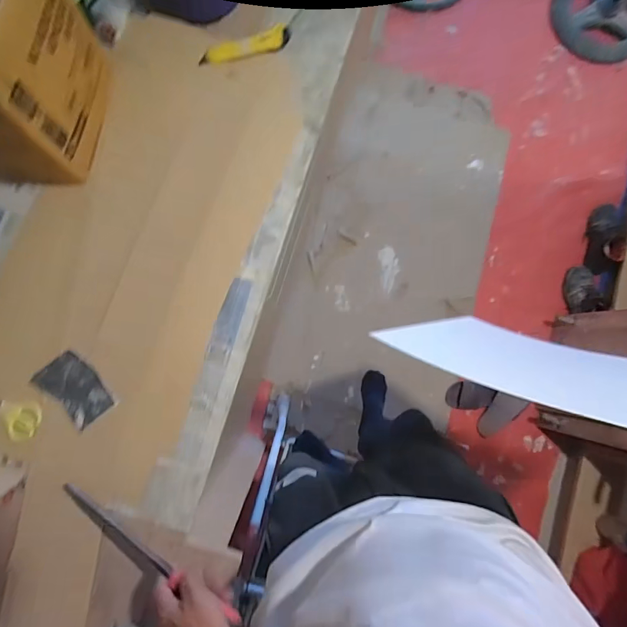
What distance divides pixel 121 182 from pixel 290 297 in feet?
3.074

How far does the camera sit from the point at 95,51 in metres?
0.593

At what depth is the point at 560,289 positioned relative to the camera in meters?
1.586

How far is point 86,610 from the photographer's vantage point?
589 millimetres

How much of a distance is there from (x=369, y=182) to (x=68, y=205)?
1.209 m

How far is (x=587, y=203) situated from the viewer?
164.5cm

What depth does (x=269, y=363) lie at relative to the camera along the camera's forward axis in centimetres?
150.4

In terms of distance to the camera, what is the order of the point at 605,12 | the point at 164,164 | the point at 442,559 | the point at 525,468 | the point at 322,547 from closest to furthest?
the point at 442,559
the point at 322,547
the point at 164,164
the point at 525,468
the point at 605,12

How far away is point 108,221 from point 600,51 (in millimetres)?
2112

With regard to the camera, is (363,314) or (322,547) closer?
(322,547)

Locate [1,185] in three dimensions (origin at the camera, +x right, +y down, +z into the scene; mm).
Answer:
(-476, -195, 630)

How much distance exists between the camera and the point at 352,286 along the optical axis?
1.546 meters

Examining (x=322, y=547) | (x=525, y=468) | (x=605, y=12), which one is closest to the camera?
(x=322, y=547)

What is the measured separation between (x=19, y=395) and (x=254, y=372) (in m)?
0.904

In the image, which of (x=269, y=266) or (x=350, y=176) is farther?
(x=350, y=176)

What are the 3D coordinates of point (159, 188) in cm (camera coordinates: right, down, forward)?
(-23.3, -18.9, 62.8)

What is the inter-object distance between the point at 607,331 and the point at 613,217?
53.3cm

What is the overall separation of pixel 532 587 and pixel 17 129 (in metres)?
0.717

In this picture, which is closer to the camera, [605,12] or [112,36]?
[112,36]

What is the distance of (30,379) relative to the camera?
1.937 feet

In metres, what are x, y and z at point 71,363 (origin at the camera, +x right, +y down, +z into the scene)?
(-0.346, 0.071, 0.591)

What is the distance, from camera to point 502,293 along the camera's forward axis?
1.632 metres

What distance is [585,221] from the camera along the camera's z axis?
163.5 centimetres
